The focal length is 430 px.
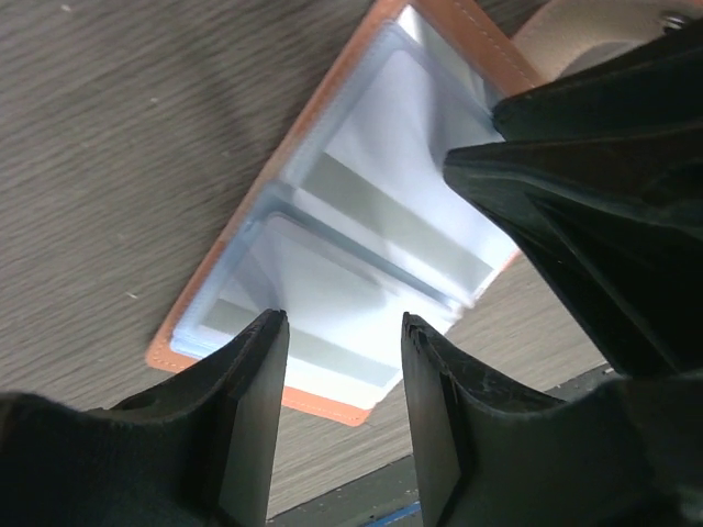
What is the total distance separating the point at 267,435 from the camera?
0.369 feet

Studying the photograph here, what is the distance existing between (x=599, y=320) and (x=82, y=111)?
14.4cm

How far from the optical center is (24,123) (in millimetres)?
110

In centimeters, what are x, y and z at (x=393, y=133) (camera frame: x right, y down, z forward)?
(1.2, -4.0, 12.9)

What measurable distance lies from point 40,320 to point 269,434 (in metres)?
0.091

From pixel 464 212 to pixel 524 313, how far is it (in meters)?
0.080

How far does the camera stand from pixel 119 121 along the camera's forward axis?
0.116 meters

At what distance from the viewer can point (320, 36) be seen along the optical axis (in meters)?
0.116

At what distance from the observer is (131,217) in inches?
5.18

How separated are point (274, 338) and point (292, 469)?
0.460 ft

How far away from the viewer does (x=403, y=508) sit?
28.7 centimetres

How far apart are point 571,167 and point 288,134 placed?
0.079 m

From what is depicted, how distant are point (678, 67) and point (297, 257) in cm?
10.9

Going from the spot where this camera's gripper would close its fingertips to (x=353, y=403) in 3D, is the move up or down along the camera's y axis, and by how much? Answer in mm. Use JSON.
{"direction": "down", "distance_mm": 45}

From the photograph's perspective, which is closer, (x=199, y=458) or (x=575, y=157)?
(x=199, y=458)

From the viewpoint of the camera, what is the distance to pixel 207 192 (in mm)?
133

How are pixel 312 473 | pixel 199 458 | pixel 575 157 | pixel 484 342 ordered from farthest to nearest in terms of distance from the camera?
pixel 312 473 → pixel 484 342 → pixel 575 157 → pixel 199 458

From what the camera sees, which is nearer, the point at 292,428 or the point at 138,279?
the point at 138,279

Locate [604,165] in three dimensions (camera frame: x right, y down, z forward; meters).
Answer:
(0.046, -0.018, 0.077)

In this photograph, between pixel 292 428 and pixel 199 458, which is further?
pixel 292 428

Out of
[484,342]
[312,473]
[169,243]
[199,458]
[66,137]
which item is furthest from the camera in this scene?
[312,473]

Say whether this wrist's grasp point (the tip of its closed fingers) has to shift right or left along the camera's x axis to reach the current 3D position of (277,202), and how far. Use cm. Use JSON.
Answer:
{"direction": "left", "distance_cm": 2.0}

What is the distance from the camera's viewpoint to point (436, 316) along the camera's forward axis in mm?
177

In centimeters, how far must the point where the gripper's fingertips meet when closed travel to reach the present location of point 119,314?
7.8

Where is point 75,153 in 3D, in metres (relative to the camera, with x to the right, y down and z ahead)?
(-0.076, -0.031, 0.117)

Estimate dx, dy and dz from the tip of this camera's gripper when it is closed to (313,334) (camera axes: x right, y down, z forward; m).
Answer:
(-0.012, 0.008, 0.016)

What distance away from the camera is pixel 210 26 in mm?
109
